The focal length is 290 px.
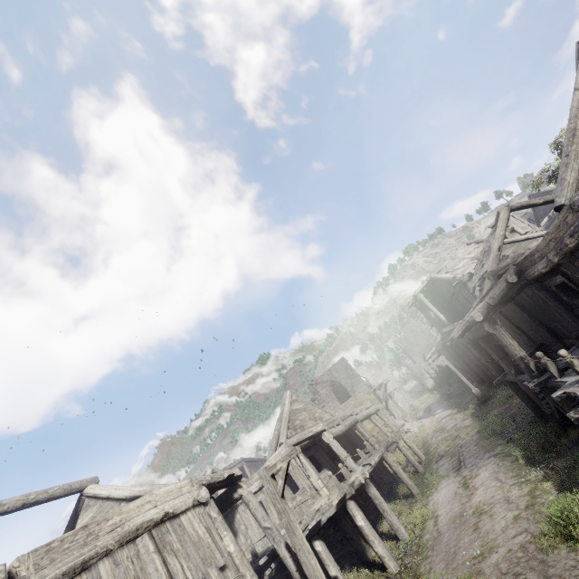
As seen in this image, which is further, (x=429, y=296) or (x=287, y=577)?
(x=429, y=296)

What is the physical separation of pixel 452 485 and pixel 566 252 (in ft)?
36.2

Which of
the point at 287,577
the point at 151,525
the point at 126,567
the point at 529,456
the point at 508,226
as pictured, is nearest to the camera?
the point at 126,567

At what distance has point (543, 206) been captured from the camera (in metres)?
33.4

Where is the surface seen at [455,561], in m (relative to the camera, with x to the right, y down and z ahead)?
(4.52, 7.40, 7.88)

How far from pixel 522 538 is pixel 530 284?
789 centimetres

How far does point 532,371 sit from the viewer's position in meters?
9.72

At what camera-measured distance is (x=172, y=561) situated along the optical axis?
719 centimetres

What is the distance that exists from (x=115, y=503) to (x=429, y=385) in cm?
5382

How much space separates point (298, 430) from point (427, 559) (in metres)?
9.55

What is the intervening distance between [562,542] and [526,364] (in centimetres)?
521

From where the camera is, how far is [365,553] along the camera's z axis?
494 inches

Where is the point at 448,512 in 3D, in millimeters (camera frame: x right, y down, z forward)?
(5904, 8293, 10766)

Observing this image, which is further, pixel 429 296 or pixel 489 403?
pixel 429 296

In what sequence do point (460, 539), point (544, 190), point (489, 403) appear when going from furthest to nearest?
point (544, 190) → point (489, 403) → point (460, 539)

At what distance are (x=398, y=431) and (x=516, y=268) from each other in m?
15.0

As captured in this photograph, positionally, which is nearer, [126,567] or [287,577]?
[126,567]

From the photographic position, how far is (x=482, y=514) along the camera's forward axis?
9148mm

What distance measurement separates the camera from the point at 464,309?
27266 millimetres

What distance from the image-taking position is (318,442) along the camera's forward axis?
17.8 meters

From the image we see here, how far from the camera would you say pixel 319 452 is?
1698cm

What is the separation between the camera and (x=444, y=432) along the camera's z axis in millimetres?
24219

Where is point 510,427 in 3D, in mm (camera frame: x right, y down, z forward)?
(11318, 7059, 14812)
